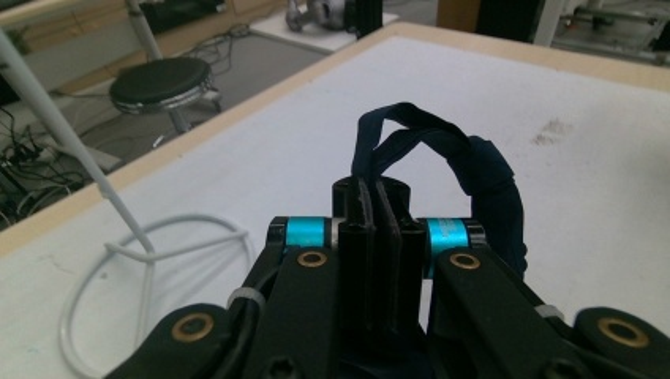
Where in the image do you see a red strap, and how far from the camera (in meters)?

I'd need a view that shows the red strap, and this one doesn't.

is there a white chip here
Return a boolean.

False

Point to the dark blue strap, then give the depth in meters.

column 473, row 171, 0.115 m

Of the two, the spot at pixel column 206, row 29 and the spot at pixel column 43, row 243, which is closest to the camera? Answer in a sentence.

Comparing the spot at pixel column 206, row 29 and the spot at pixel column 43, row 243, the smaller distance from the camera belongs to the spot at pixel column 43, row 243.

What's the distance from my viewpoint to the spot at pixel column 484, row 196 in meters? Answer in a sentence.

The camera's distance to the spot at pixel column 484, row 196 comes out to 0.113 m.

